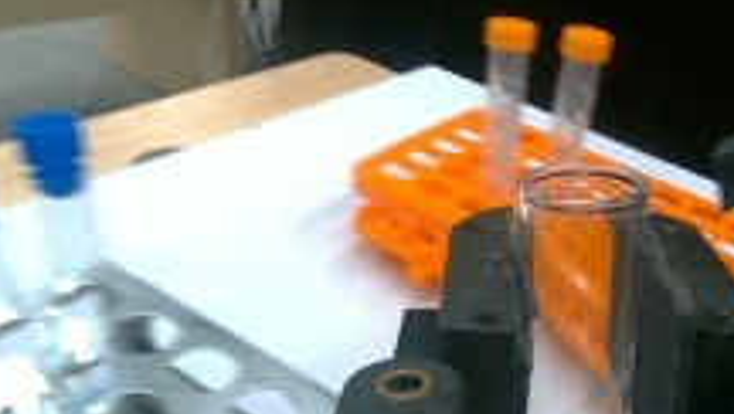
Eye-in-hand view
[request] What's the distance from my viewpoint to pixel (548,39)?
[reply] 1.26 m
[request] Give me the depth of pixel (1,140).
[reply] 1.82 m
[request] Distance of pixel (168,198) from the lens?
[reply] 0.43 m
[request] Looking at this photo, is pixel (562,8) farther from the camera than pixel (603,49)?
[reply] yep
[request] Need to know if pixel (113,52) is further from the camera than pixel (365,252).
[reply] yep
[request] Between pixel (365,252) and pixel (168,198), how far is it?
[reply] 0.11 m
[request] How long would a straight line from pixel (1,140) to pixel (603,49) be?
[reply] 1.75 m
